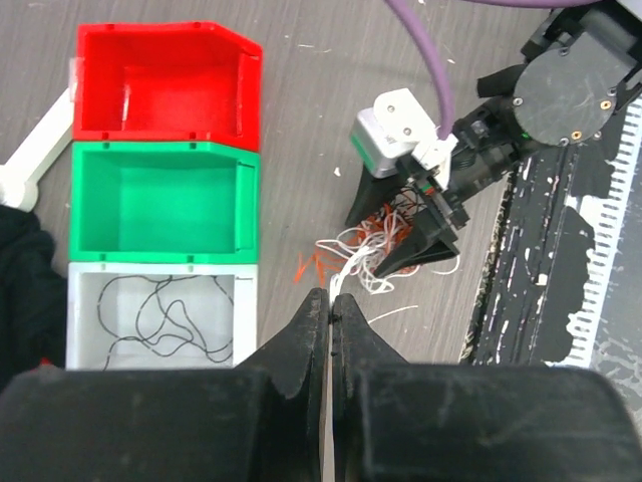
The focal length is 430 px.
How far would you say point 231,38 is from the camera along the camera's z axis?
45.6cm

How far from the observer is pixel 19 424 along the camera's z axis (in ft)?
0.107

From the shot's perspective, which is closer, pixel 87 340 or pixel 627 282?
pixel 87 340

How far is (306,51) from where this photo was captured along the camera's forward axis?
20.08 inches

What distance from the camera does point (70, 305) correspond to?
0.435 m

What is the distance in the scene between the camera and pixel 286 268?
504 mm

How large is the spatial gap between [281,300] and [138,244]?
0.179m

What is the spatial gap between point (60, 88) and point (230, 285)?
12.34 inches

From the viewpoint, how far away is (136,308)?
20.03 inches

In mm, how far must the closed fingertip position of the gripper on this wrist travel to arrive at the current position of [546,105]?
188

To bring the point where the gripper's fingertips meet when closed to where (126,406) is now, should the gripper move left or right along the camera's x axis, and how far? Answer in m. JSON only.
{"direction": "left", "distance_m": 0.017}

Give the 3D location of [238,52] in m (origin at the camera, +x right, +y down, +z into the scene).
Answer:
(-0.091, -0.208, 0.482)

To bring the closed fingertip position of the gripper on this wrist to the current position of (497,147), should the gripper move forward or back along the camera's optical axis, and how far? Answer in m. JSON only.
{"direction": "forward", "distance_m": 0.171}

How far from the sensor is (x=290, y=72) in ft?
1.675

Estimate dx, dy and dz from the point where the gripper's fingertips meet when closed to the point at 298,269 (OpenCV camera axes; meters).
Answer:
(-0.028, 0.014, 0.353)

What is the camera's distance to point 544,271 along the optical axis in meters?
0.486

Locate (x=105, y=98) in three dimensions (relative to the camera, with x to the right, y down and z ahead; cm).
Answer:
(-23.6, -15.6, 48.2)

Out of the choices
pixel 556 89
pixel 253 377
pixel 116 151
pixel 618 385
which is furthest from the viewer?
pixel 618 385

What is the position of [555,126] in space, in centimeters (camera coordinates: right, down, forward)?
(13.6, -6.7, 24.7)

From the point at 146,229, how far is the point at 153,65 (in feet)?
0.636

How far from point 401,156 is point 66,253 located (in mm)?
434

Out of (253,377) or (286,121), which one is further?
(286,121)

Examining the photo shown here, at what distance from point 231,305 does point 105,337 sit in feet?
0.457

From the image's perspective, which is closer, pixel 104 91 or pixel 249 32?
pixel 104 91

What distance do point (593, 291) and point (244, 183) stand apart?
0.410 meters

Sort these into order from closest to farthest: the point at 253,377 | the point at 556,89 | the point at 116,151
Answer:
the point at 253,377 < the point at 556,89 < the point at 116,151

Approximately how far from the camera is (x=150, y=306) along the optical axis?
508 mm
